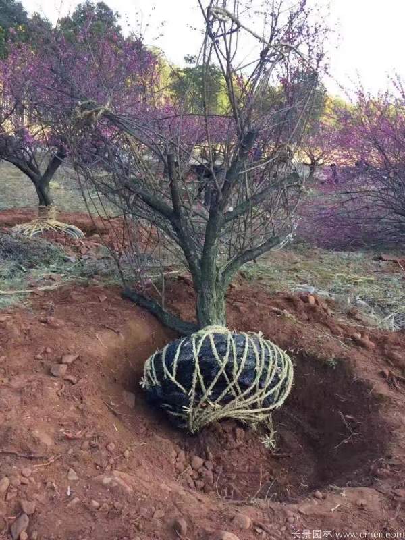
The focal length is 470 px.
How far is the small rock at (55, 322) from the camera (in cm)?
299.0
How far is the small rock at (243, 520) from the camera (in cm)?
173.9
